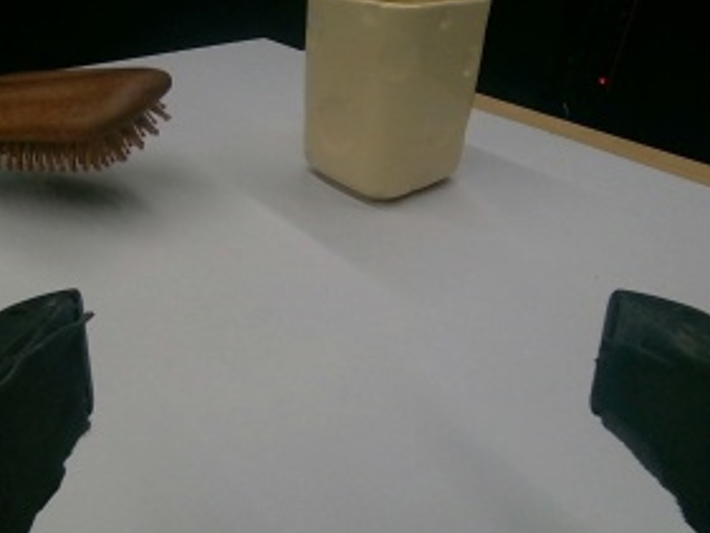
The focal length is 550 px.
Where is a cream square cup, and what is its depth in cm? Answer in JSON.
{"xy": [395, 29], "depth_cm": 26.9}
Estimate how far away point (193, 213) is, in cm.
31.7
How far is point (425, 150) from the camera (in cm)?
31.9
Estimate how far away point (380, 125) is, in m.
0.299
